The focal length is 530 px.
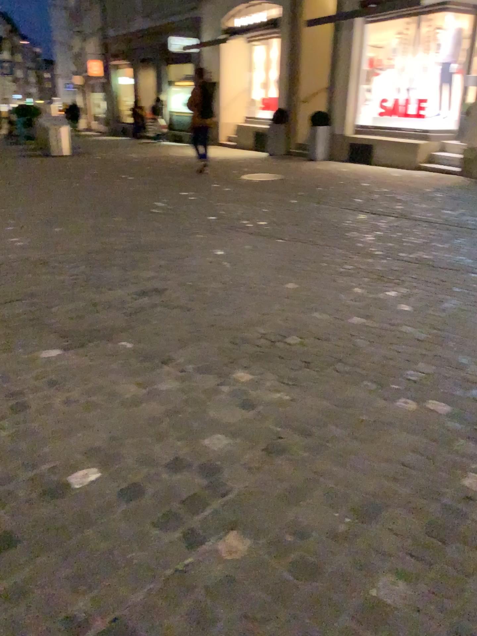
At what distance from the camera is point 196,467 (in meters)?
1.91

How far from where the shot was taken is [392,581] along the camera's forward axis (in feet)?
4.76

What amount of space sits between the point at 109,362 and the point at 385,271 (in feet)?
7.61

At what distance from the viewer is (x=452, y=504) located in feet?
5.69

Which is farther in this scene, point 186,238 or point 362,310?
point 186,238

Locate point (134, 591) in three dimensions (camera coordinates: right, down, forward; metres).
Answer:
(-0.28, 0.76, 1.44)

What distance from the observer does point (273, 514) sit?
1.69 m

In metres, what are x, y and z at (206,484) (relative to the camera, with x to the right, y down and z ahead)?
(-0.11, 0.60, 1.82)

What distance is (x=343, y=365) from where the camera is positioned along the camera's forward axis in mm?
2623

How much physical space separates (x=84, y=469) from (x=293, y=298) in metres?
1.94

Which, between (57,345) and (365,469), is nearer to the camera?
(365,469)

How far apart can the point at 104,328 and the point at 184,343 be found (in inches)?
20.5

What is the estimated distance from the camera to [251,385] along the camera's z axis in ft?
8.02

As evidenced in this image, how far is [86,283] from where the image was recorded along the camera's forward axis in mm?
3758

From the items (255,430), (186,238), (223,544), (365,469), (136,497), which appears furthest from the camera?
(186,238)

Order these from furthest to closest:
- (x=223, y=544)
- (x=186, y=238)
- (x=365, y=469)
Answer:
(x=186, y=238), (x=365, y=469), (x=223, y=544)

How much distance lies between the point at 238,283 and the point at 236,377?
1.34 metres

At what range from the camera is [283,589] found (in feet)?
4.72

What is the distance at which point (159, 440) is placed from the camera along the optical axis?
2.07m

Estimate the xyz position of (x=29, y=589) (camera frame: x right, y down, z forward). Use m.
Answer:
(-0.57, 0.76, 1.45)

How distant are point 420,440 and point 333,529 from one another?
62 cm

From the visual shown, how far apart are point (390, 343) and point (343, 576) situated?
62.4 inches

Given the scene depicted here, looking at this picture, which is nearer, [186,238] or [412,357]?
[412,357]
